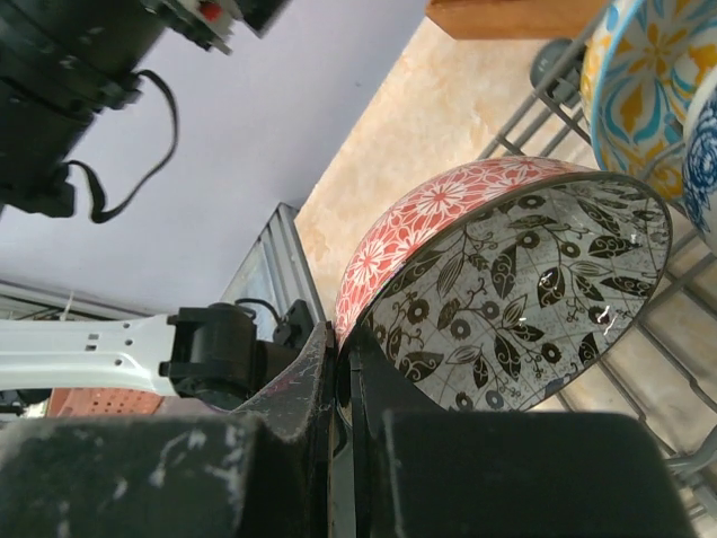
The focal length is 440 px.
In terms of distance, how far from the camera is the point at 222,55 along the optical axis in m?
0.543

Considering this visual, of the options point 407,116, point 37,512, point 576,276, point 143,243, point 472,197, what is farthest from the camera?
point 143,243

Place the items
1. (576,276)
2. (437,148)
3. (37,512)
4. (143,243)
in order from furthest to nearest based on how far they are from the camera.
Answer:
1. (143,243)
2. (437,148)
3. (576,276)
4. (37,512)

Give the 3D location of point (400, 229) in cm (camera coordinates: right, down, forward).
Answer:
(1.2, -1.1, 12.1)

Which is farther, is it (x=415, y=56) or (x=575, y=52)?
(x=415, y=56)

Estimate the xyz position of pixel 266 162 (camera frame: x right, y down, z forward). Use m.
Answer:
(-0.135, -0.155, 0.648)

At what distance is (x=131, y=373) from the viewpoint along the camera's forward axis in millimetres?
371

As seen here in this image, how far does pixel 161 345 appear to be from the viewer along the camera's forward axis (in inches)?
15.01

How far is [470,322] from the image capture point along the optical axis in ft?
0.628

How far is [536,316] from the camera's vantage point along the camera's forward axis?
0.189 metres

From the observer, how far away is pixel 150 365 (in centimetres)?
37.1

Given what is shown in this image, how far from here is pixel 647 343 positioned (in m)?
0.235

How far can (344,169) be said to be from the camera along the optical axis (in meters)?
0.564

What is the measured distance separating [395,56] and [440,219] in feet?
1.847

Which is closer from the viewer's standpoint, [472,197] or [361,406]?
[361,406]

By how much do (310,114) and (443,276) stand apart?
0.498 metres

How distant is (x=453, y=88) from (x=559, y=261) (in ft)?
1.019

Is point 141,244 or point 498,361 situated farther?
point 141,244

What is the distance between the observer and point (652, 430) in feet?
0.726

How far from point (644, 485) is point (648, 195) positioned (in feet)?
0.442

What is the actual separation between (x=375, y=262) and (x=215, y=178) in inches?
22.71

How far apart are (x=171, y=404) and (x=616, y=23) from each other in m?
0.676

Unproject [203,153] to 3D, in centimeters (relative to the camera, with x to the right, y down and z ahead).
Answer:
(-21.5, -15.9, 61.2)
